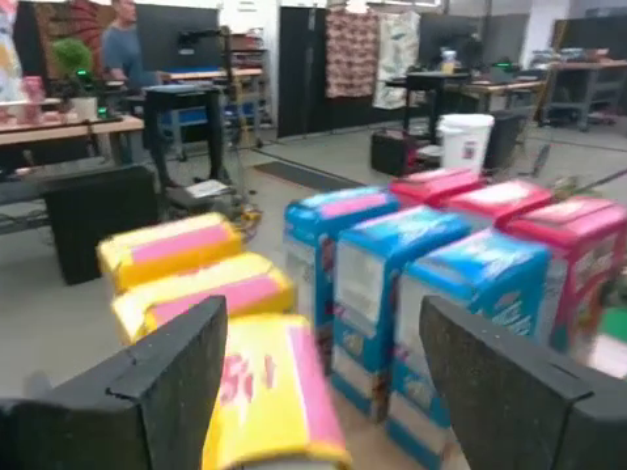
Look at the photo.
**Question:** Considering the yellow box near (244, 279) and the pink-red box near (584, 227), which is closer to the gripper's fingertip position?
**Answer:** the yellow box

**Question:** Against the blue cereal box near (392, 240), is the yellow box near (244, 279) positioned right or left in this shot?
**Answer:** left

